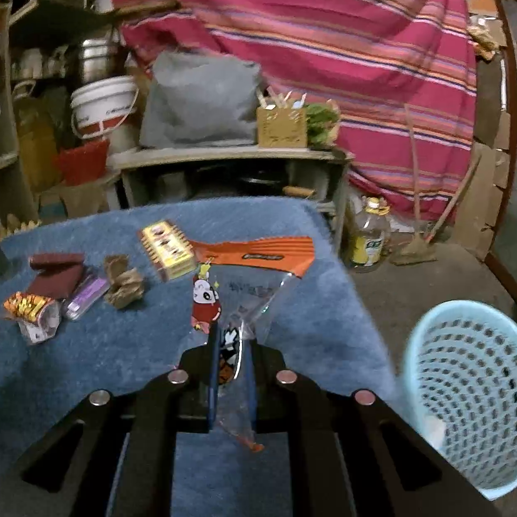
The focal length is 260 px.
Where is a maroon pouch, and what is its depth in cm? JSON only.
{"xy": [57, 271], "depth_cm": 30.2}
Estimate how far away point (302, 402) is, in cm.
6.1
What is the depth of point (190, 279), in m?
0.313
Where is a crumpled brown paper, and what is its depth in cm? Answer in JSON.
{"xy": [124, 281], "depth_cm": 27.7}
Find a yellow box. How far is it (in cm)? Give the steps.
Pixel: (167, 248)
Edge pixels: (149, 258), (187, 240)
Apparent span = √((187 − 149)² + (258 − 240)²) = 42 px
Real span ≈ 5.7 cm
Distance from the camera = focal length × real span ÷ apparent span = 260 × 5.7 ÷ 42 = 35.3 cm
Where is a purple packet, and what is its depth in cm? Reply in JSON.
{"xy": [86, 294], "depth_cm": 28.6}
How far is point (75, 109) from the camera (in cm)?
79.2
